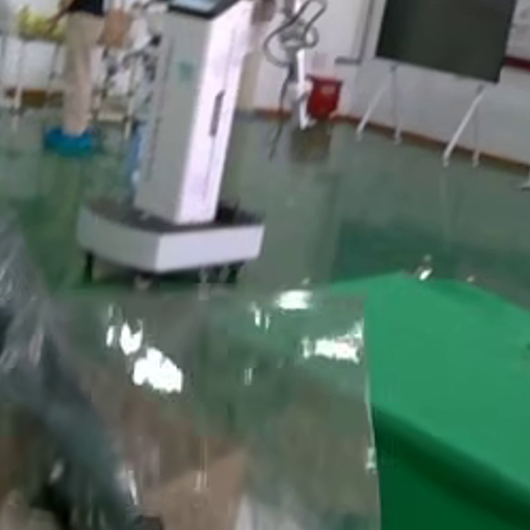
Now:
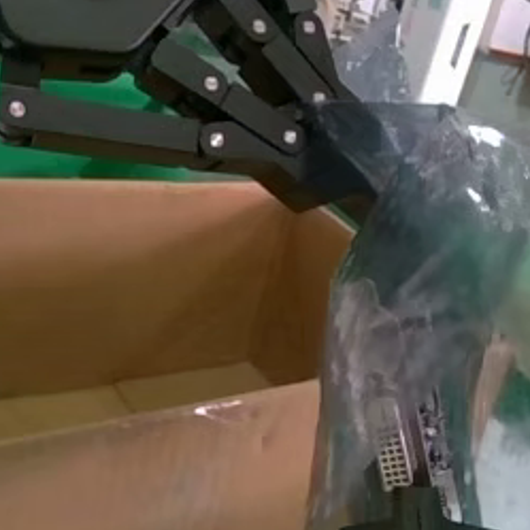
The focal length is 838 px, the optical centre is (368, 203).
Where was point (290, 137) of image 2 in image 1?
out of view
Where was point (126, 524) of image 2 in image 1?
out of view
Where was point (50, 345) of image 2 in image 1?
out of view
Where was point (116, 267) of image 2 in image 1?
out of view
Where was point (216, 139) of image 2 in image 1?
out of view
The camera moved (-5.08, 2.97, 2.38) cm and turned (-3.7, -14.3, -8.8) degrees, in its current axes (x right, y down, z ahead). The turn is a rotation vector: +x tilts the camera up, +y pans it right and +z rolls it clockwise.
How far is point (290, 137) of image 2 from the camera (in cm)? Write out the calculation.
Same point in image 1: out of view, so can't triangulate
Depth: about 24.3 cm
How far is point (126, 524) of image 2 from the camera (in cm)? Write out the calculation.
Same point in image 1: out of view, so can't triangulate
Depth: about 34.7 cm
